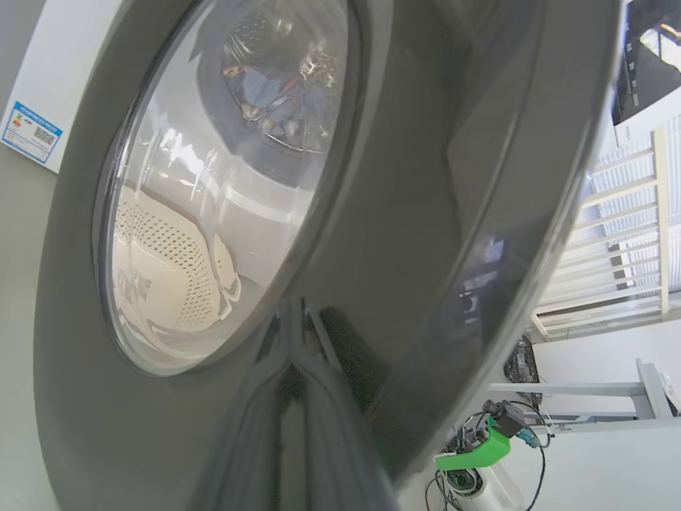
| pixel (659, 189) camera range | 141.5 centimeters. |
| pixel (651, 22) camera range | 33.8 centimeters. |
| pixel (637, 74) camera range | 38.2 centimeters. |
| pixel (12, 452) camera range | 39.4 centimeters. |
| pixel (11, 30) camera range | 52.5 centimeters. |
